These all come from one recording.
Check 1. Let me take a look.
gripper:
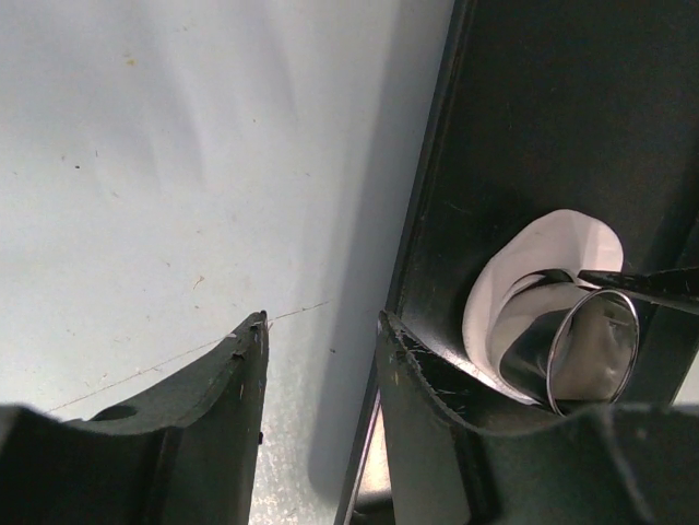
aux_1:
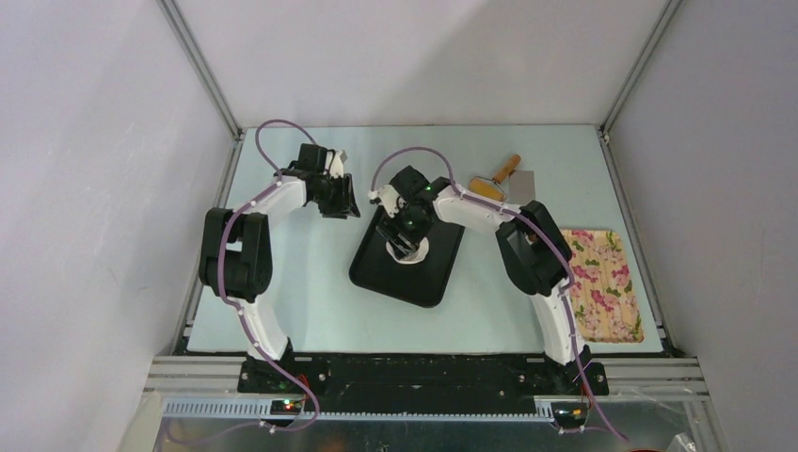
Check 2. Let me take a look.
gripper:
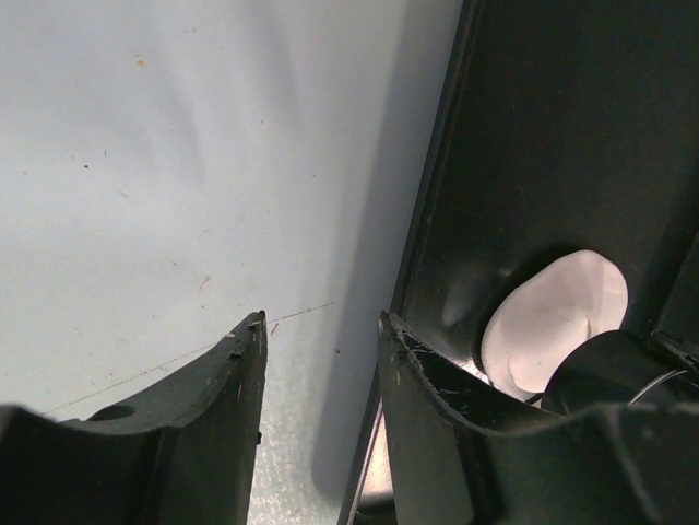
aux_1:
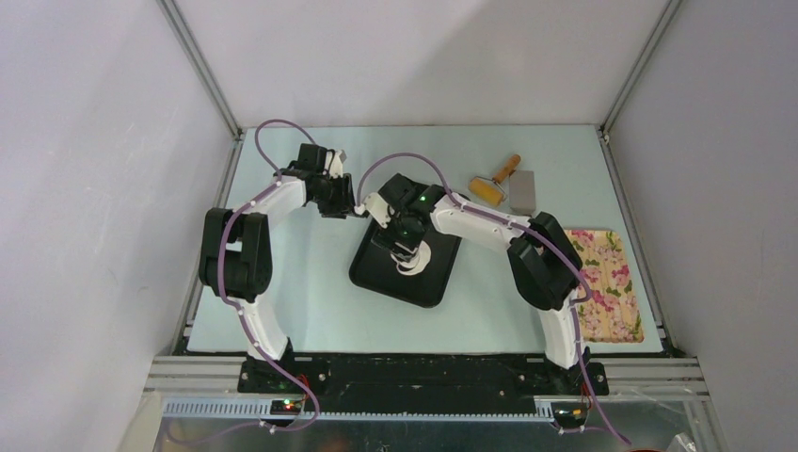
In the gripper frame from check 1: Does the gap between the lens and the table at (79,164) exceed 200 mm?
no
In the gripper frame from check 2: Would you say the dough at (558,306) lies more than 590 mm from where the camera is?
no
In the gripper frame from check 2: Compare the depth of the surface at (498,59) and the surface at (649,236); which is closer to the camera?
surface at (498,59)
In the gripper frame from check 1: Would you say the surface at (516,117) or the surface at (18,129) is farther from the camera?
surface at (516,117)
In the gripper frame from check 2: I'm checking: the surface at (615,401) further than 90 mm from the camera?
yes
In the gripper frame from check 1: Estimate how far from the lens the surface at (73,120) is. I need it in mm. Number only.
142
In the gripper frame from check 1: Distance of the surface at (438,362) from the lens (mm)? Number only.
102
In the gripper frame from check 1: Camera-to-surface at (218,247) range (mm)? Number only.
177
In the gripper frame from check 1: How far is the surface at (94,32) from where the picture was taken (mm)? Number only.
136
